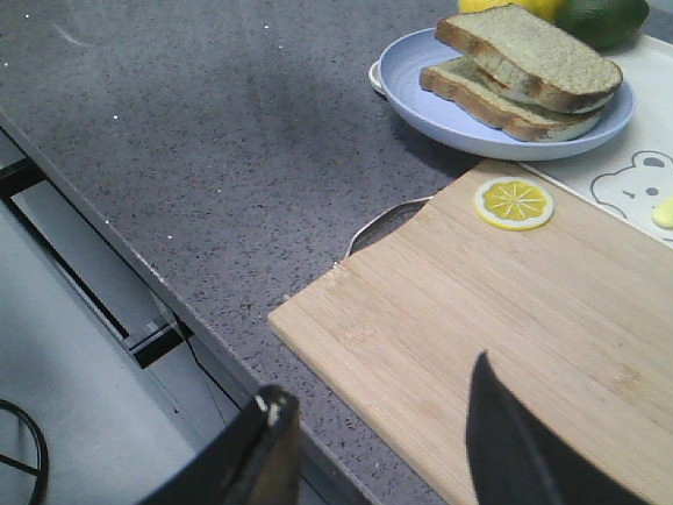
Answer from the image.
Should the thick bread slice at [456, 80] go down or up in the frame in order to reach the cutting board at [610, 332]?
down
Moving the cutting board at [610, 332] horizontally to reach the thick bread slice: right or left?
left
